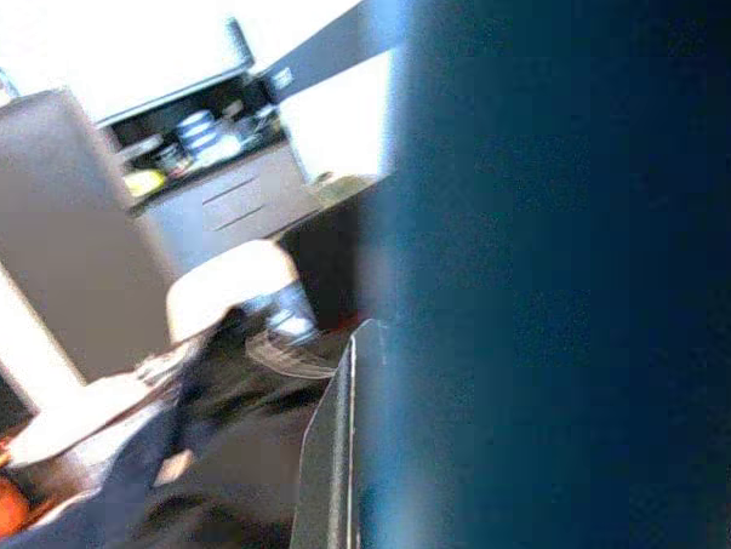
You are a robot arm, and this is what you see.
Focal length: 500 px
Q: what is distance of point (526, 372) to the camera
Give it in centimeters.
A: 7.4 centimeters
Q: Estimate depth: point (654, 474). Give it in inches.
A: 2.9 inches
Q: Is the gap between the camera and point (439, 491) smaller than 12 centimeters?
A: yes
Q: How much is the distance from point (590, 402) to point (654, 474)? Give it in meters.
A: 0.014 meters
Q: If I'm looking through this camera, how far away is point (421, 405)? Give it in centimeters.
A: 6.8 centimeters
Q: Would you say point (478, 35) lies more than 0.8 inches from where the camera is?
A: yes
